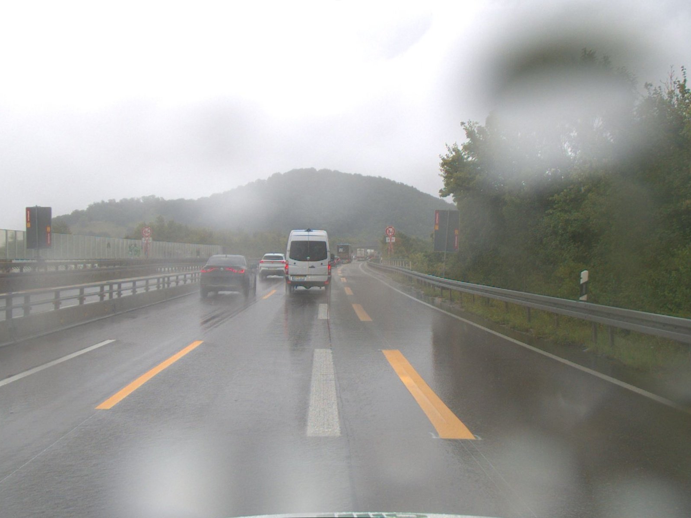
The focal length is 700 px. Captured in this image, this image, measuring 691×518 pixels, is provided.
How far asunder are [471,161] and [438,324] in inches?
837

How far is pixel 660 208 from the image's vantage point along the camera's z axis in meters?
17.6

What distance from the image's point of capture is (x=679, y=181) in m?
16.8

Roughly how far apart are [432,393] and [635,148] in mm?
13427

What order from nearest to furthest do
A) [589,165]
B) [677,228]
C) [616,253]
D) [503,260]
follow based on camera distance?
1. [677,228]
2. [616,253]
3. [589,165]
4. [503,260]

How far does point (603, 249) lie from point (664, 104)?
637 centimetres

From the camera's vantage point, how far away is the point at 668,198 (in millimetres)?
18680

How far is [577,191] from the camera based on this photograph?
2829 cm

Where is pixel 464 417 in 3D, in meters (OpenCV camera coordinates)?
(1.19, 1.51, 7.03)

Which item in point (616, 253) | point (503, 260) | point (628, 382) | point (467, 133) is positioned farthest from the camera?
point (467, 133)

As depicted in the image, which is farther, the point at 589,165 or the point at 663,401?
the point at 589,165

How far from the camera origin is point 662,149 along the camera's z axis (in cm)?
1868

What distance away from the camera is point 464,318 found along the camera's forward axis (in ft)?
61.3

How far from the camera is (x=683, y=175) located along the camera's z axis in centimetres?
1718

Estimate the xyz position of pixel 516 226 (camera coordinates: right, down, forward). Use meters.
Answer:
(7.72, -1.38, 31.61)

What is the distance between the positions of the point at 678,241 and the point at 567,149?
17.1m

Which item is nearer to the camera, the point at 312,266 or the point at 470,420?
the point at 470,420

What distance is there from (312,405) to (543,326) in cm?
837

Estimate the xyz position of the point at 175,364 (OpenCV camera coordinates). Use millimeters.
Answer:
(-2546, 1501, 10385)

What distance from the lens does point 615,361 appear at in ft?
38.3

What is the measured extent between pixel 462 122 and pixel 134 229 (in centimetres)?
2754

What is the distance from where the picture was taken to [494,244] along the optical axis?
117 feet

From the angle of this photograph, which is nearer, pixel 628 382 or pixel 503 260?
pixel 628 382
